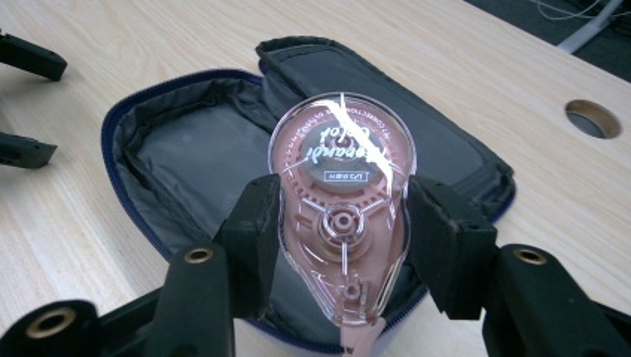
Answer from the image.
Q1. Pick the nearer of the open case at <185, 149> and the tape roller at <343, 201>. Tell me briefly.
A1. Looks like the tape roller.

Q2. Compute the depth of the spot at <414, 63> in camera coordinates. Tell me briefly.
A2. About 32.8 cm.

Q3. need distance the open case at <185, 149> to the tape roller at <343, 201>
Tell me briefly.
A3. About 18.0 cm apart.

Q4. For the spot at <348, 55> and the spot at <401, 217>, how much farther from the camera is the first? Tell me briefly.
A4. Just about 22.0 cm.

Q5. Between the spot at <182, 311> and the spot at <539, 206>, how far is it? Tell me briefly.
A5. Roughly 27.6 cm in a straight line.

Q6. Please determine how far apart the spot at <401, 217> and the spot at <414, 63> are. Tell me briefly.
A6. Around 27.7 cm, point to point.

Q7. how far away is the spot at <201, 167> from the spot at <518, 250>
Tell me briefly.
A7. Around 21.1 cm, point to point.

